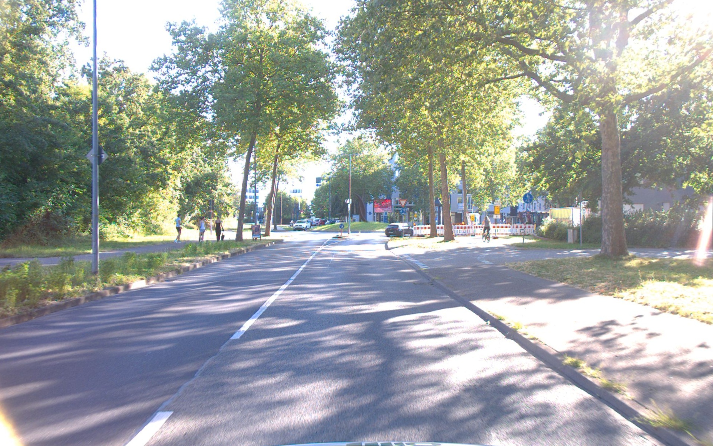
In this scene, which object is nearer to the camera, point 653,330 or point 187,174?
point 653,330

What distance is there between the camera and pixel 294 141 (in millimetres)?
46983

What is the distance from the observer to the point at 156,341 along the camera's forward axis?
7.52 m

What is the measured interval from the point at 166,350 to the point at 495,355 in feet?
12.5

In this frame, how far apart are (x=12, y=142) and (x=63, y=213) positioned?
20.9 feet

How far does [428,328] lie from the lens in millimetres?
8600

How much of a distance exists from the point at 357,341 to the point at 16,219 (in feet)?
86.3

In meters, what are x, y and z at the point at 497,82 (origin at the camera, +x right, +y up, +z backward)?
(5.23, 5.08, -23.30)

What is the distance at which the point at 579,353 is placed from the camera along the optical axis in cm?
687

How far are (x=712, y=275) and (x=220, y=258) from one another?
56.5 ft

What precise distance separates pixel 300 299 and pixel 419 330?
3.59 meters

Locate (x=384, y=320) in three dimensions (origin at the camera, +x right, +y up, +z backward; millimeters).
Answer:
(350, -1494, -9298)

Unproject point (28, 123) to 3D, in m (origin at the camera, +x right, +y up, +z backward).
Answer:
(-17.01, 4.67, -30.59)

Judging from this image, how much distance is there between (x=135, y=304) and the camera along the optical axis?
427 inches

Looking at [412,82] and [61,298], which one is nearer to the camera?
[61,298]

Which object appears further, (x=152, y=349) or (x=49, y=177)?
(x=49, y=177)

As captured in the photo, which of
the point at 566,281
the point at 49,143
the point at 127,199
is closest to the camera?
the point at 566,281

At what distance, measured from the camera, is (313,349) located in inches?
276

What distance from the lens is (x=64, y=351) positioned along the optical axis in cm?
692

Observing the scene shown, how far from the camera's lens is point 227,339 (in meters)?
7.50

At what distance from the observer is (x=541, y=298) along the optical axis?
38.6 ft

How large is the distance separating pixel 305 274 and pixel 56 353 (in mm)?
10339

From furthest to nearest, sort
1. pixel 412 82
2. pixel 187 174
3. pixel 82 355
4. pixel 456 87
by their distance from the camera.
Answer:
pixel 187 174, pixel 456 87, pixel 412 82, pixel 82 355
